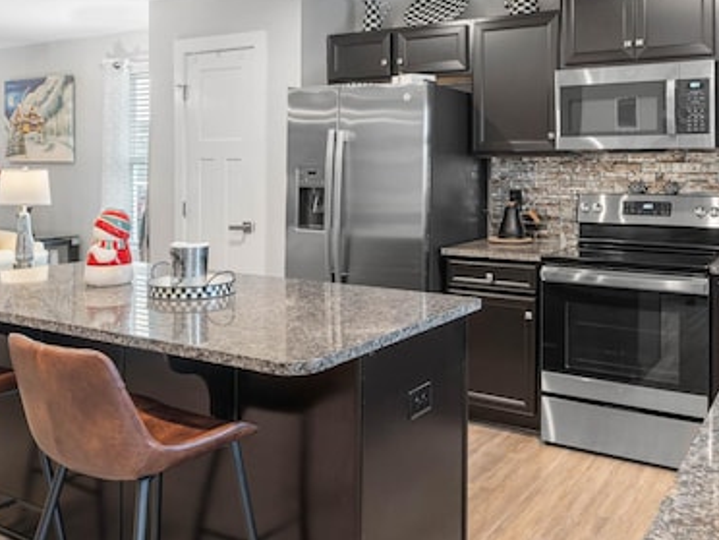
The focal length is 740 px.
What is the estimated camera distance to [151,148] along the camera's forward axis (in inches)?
203

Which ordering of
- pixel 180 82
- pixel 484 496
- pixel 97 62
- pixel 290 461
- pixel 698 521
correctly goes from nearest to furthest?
pixel 698 521, pixel 290 461, pixel 484 496, pixel 180 82, pixel 97 62

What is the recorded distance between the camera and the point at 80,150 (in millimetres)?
6679

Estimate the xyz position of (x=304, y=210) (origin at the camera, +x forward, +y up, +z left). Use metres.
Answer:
(4.15, 0.34, 0.30)

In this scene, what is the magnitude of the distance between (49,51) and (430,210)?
4733 millimetres

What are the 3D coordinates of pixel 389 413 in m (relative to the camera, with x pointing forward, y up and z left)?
(1.98, -0.37, -0.08)

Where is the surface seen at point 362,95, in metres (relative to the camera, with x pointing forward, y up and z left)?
(3.83, 0.92, -0.02)

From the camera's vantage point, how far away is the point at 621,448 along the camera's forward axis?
134 inches

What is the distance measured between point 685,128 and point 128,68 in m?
4.63

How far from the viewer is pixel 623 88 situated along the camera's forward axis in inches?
137

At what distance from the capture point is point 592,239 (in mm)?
3929

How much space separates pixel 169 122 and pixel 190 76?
362 mm

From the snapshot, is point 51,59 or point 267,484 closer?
point 267,484

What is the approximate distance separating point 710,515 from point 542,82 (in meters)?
3.34

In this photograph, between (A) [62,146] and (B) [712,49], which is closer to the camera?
(B) [712,49]

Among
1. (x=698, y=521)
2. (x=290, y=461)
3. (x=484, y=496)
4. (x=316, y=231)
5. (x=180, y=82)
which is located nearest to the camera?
(x=698, y=521)

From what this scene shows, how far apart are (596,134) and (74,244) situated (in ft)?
15.8

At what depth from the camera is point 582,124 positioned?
3.62 meters

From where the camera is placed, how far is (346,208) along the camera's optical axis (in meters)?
3.95

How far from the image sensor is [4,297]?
2367 millimetres

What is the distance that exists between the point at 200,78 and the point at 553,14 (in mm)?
2385

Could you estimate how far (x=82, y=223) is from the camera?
6.76 meters

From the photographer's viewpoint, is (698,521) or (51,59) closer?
(698,521)
